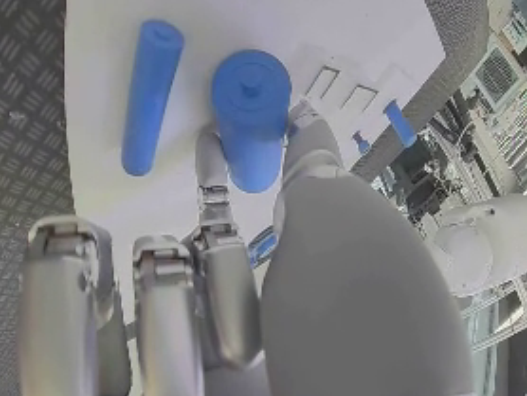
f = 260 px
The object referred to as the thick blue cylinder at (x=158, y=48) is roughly 0.049m long.
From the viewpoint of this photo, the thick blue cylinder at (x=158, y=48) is 0.065m away.
